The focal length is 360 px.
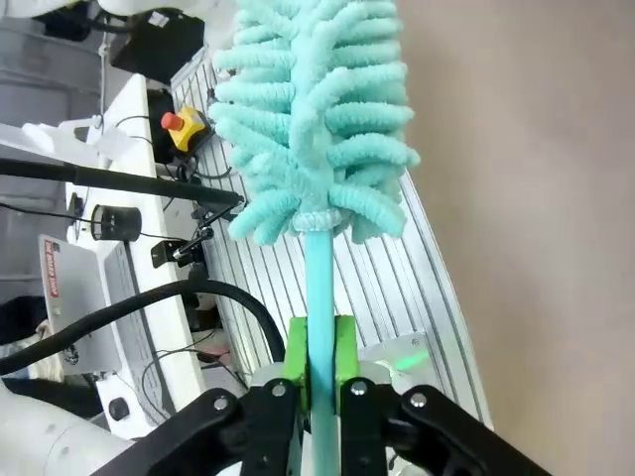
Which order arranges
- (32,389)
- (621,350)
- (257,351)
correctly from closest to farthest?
(621,350), (257,351), (32,389)

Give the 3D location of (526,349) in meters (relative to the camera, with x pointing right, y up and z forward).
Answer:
(0.212, -0.105, 0.313)

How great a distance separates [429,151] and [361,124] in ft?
0.974

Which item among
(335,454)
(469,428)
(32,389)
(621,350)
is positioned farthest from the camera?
(32,389)

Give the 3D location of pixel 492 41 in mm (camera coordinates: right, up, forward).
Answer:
(199, 232, 328)

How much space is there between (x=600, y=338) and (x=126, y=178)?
1.852 feet

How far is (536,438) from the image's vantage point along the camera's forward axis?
29.6 centimetres

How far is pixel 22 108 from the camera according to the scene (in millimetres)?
2518

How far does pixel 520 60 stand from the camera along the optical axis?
0.312 meters

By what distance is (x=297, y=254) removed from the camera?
630mm

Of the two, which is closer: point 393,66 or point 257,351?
point 393,66

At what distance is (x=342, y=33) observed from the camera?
10.0 cm

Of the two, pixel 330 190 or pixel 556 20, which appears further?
pixel 556 20

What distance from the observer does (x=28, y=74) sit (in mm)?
2449

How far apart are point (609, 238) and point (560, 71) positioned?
0.594ft

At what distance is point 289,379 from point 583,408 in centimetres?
35.0

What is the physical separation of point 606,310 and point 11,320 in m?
1.784

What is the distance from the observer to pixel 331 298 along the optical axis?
0.123 meters

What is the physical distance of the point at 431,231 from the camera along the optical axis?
374 millimetres

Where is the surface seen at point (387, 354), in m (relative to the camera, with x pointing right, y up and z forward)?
(0.108, -0.168, 0.531)

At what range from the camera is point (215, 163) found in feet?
2.465

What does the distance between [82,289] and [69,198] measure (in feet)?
1.452

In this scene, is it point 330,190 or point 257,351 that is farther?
point 257,351
